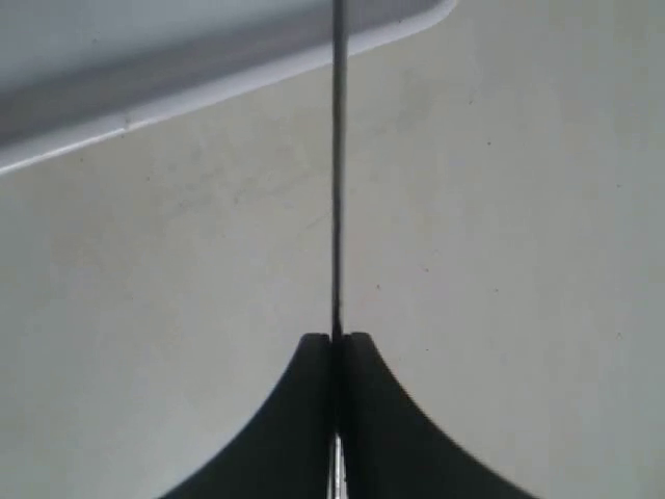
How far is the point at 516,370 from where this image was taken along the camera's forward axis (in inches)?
11.51

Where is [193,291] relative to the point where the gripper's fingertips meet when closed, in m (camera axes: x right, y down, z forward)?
(-0.050, -0.012, 0.062)

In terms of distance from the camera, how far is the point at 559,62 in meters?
0.252

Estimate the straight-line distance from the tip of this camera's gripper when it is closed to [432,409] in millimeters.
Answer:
162

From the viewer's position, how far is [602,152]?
0.941 ft

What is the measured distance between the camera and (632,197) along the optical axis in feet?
1.026

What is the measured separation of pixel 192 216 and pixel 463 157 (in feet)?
0.413

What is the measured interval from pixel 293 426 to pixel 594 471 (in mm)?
375

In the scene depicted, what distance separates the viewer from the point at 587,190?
0.944 feet

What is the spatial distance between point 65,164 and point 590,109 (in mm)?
251

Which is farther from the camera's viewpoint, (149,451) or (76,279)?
(149,451)

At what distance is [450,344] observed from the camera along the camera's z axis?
0.848 feet

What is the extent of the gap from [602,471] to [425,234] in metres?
0.270

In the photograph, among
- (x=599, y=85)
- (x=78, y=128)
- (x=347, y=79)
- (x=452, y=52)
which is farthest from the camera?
(x=599, y=85)

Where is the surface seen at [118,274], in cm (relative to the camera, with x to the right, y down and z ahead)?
(-6.9, 1.5, 16.8)

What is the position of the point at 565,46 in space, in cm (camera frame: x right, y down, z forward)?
(11.4, -9.0, 25.2)

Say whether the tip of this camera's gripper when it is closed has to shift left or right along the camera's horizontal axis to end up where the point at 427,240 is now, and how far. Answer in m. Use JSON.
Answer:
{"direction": "right", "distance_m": 0.043}

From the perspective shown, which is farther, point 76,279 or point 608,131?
point 608,131

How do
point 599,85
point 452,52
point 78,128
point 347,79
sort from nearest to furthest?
point 78,128 → point 347,79 → point 452,52 → point 599,85

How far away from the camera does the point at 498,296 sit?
26.9 centimetres

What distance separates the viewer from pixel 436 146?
224 mm

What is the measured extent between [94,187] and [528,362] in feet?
0.815

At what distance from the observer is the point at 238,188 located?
7.15 inches

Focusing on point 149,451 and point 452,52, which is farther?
point 452,52

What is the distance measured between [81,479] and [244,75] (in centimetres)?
14.8

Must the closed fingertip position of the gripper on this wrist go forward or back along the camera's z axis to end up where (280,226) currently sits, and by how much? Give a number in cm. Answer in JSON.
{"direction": "forward", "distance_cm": 7.3}

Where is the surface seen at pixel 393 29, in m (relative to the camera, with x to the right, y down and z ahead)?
(0.023, -0.075, 0.192)
